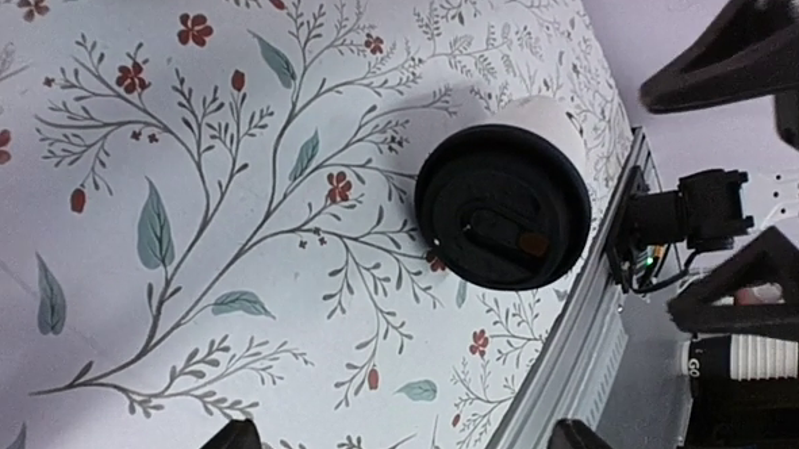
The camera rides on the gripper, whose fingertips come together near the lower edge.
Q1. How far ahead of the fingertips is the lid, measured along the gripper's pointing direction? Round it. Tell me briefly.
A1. The lid is 13 cm ahead.

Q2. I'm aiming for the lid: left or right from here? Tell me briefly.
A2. Right, no doubt.

